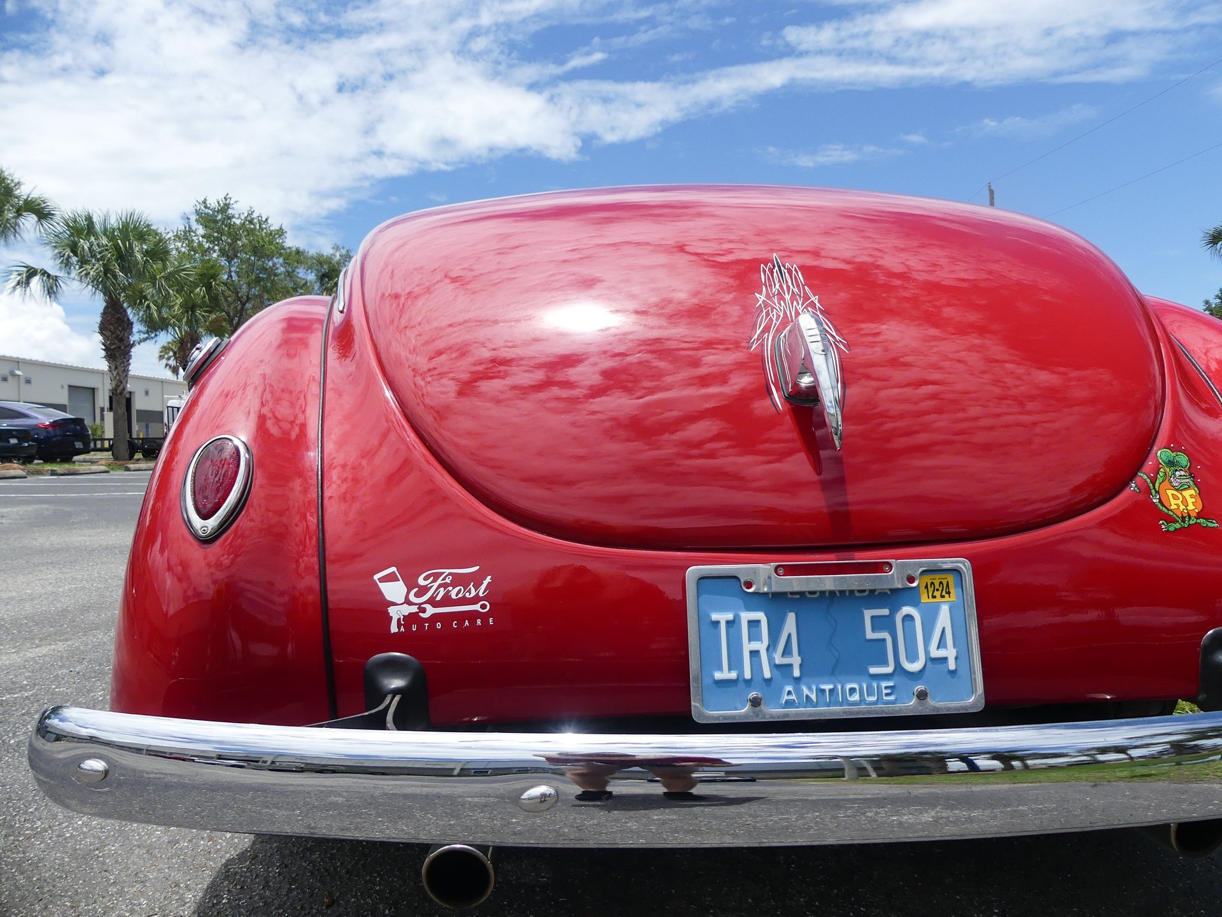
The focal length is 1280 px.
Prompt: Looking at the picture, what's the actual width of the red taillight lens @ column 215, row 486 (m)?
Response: 0.07

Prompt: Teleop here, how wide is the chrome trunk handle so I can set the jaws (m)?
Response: 0.07

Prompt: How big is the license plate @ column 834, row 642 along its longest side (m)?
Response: 0.32

